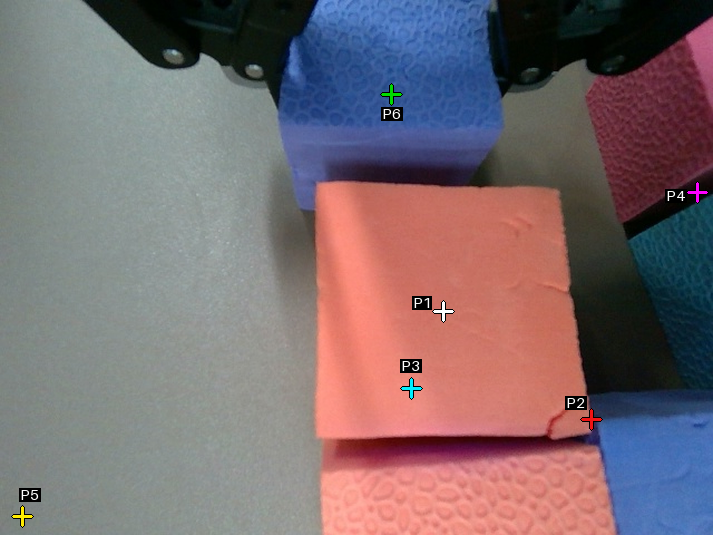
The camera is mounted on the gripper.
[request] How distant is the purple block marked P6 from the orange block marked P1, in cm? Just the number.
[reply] 5.8
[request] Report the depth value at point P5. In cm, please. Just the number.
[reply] 13.4
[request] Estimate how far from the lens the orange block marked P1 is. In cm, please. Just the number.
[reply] 10.1
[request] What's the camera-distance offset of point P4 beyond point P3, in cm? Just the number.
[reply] 3.9
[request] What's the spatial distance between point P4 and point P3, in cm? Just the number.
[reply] 11.5
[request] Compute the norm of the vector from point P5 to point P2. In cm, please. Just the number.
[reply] 16.7
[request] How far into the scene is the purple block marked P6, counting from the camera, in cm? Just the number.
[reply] 11.3
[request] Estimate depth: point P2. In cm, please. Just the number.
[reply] 9.7
